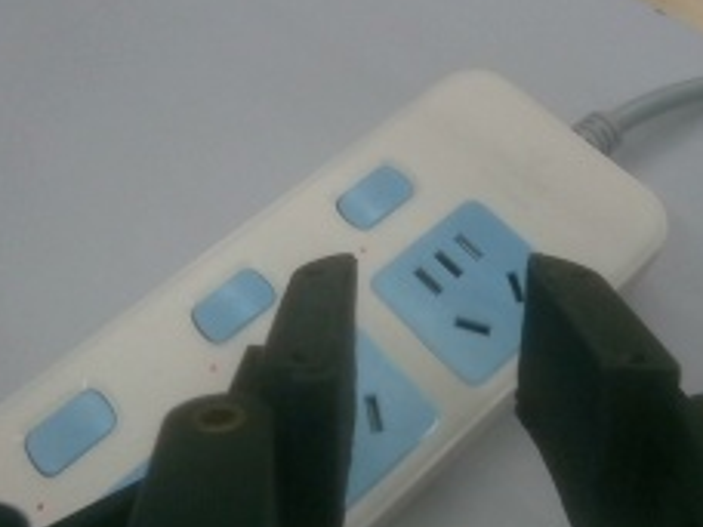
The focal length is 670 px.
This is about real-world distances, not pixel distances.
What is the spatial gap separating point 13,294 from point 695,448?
0.592 feet

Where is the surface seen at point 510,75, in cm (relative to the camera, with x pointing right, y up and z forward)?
(5.3, 6.2, 22.0)

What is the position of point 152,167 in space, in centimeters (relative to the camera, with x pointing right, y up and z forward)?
(-6.1, 2.9, 20.9)

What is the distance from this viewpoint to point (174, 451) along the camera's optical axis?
6.5 centimetres

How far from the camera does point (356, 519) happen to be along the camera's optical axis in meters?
0.131

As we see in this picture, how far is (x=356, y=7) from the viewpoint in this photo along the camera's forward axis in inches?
9.30

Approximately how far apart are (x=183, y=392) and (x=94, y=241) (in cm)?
7.4

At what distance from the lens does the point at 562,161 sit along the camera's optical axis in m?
0.165

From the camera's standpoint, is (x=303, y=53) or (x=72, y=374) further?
(x=303, y=53)

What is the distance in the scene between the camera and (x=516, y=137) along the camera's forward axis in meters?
0.170

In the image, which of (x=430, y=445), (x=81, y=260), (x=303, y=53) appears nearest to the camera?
(x=430, y=445)

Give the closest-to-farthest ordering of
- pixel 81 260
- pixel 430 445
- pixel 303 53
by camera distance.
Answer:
1. pixel 430 445
2. pixel 81 260
3. pixel 303 53

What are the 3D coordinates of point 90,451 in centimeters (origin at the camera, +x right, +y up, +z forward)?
(-5.3, -3.9, 13.9)

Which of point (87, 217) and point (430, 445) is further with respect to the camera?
point (87, 217)

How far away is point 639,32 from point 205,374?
0.609ft

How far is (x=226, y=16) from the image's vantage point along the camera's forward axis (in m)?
0.236

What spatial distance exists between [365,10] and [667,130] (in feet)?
0.359

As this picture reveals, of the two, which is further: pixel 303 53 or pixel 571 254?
pixel 303 53

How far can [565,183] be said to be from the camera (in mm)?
162

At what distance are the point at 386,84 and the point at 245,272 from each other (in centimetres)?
9.5

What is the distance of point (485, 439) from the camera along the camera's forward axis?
0.164 meters

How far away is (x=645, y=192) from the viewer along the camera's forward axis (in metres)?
0.161

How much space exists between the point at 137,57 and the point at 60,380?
0.413 ft
